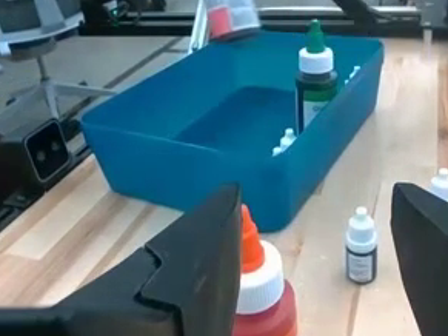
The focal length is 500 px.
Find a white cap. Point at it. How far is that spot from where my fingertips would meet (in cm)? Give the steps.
Where the fingertips would meet: pixel (316, 200), depth ≈ 10.9 cm
White cap: pixel (362, 233), depth ≈ 29.7 cm
Ahead = object depth − fingertip depth = 29.7 − 10.9 = 18.8 cm
Right of the fingertips ≈ 4.6 cm
Down from the fingertips ≈ 5.2 cm
Straight-line distance = √(ahead² + right² + down²) = √(18.8² + 4.6² + 5.2²) = 20.0 cm
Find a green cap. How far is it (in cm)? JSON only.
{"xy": [317, 40], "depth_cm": 39.9}
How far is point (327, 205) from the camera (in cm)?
38.3
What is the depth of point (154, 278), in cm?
6.6
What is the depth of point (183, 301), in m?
0.06
